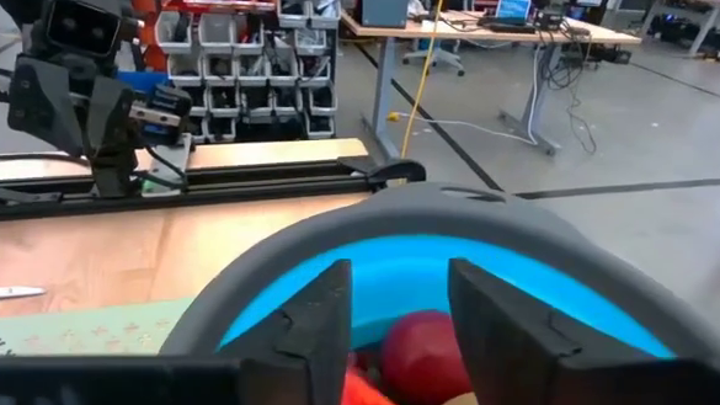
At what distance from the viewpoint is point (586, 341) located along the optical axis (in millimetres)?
62

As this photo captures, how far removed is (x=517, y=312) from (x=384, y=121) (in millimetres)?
2727

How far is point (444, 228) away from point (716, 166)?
3.63m

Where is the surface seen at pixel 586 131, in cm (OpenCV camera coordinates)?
(181.5, -57.2, 319.6)

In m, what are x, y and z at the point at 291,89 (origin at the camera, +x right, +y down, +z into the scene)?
(-0.385, -0.630, 2.235)

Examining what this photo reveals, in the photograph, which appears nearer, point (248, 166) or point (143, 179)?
point (143, 179)

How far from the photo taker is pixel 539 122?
10.597 ft

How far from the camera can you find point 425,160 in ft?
8.53

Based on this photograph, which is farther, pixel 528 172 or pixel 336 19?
pixel 528 172

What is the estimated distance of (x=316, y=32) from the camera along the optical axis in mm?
2086

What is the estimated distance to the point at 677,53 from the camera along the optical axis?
5425mm

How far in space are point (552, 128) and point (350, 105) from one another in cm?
161.3

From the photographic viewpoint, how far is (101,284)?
0.44 m

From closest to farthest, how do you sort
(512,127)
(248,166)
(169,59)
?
(248,166)
(169,59)
(512,127)

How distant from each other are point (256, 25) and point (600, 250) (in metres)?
2.18

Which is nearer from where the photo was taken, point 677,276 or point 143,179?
point 143,179

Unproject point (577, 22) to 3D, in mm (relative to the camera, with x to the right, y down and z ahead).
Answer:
(1463, -1208, 2683)

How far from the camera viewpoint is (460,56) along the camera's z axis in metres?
4.78

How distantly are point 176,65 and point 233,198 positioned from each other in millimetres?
1775

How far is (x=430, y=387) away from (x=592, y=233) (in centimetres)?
222.4

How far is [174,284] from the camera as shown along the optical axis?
0.45 meters

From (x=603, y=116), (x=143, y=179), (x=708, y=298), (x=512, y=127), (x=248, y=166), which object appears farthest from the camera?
(x=603, y=116)

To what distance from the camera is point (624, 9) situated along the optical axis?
507.4cm
